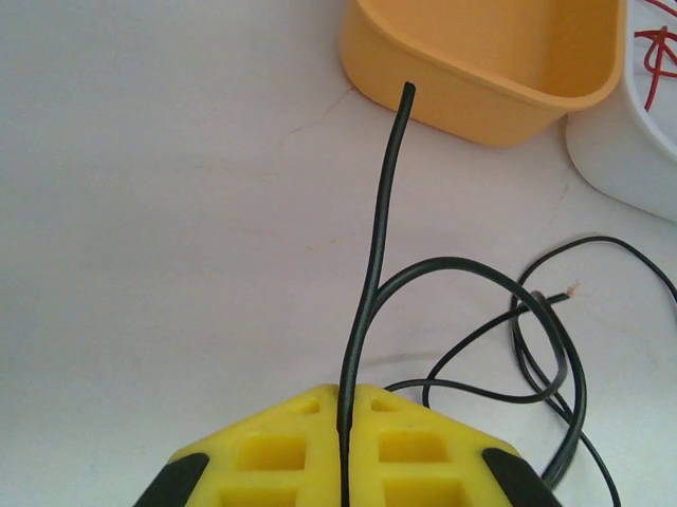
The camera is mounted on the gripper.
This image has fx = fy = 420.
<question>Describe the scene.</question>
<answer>A gripper with yellow fingers holds a black cable above a pale surface, with more black cable looped to the right. An orange container sits at the top, next to a white container with thin red wire in it.</answer>
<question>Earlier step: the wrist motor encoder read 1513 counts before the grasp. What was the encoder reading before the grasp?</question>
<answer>The wrist motor encoder read 1513 counts.</answer>
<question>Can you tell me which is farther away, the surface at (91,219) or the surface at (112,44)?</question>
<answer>surface at (112,44)</answer>
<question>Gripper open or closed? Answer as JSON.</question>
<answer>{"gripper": "closed"}</answer>
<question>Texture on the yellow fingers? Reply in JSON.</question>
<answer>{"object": "yellow fingers", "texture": "roughly rectangular recesses separated by ribs"}</answer>
